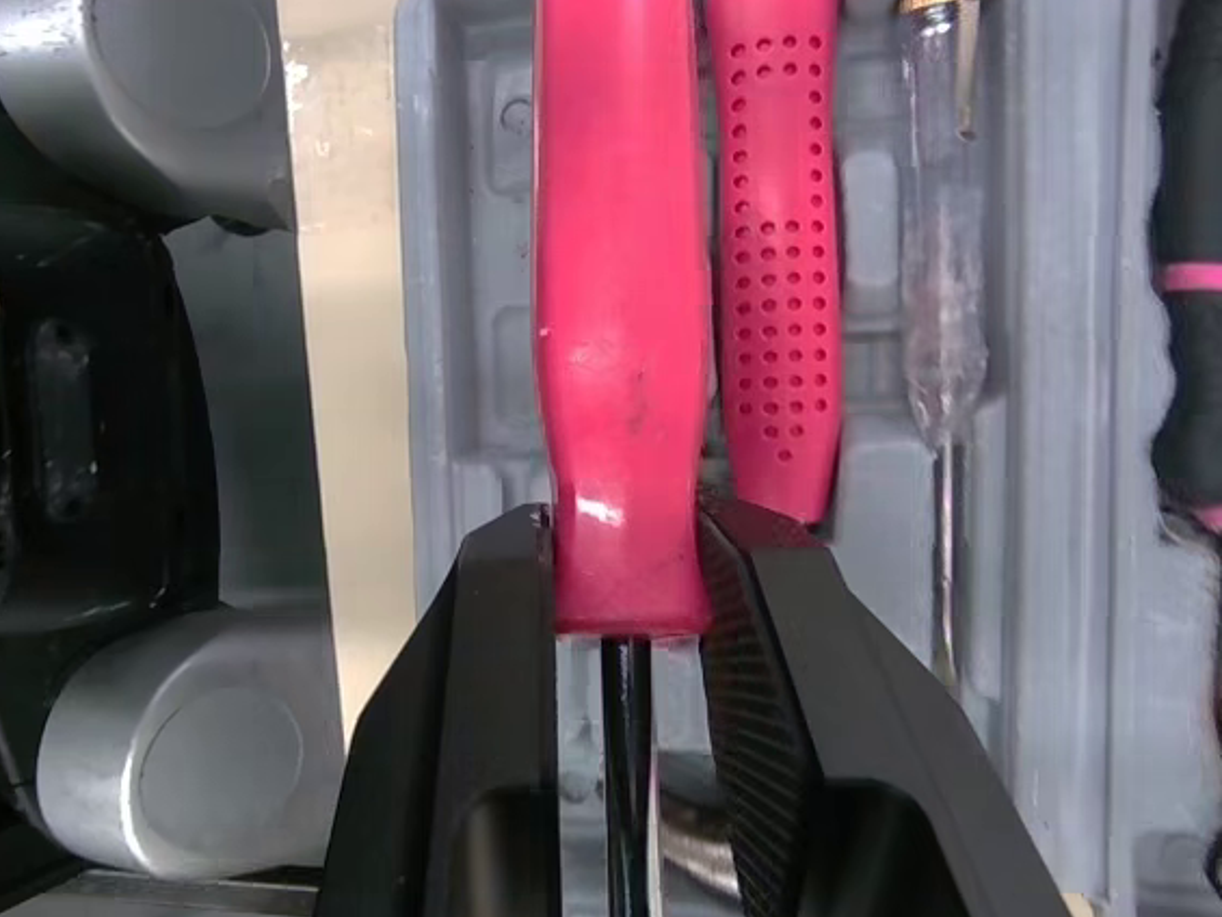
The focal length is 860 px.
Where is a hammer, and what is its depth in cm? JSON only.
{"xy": [621, 249], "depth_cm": 9.2}
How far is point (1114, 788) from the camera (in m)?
0.152
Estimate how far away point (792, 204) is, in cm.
15.4
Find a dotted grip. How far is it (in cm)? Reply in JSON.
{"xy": [773, 249], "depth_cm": 15.5}
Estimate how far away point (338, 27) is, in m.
0.190
